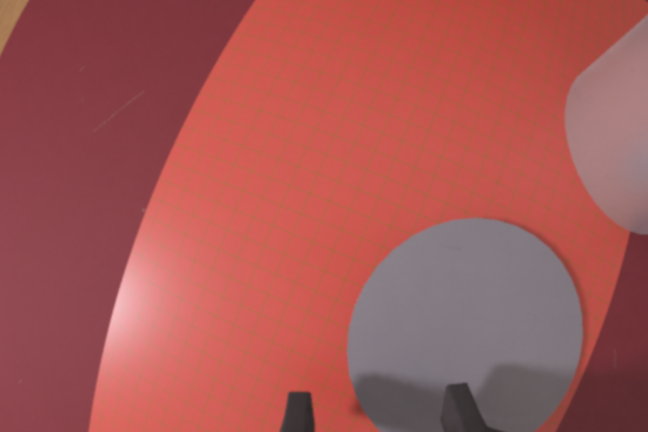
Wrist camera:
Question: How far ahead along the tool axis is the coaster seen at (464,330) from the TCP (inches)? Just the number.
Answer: 0.8

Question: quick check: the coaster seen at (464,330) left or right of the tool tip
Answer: right

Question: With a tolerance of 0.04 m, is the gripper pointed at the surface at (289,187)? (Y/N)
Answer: N

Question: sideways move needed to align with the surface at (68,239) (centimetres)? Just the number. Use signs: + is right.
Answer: -14.8

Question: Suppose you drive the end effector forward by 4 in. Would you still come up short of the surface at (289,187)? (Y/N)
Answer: N

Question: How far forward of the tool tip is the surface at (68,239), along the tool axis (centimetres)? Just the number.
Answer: 4.7

